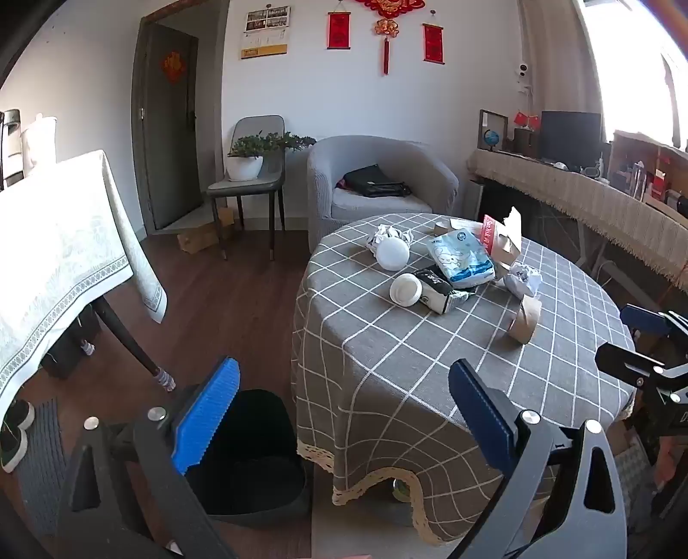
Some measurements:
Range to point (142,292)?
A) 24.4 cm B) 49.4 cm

B

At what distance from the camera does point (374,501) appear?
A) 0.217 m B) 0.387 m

B

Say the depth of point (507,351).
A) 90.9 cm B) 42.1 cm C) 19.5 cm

C

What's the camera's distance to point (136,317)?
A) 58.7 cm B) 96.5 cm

B

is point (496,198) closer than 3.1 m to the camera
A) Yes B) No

A

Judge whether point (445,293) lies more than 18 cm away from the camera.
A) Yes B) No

A

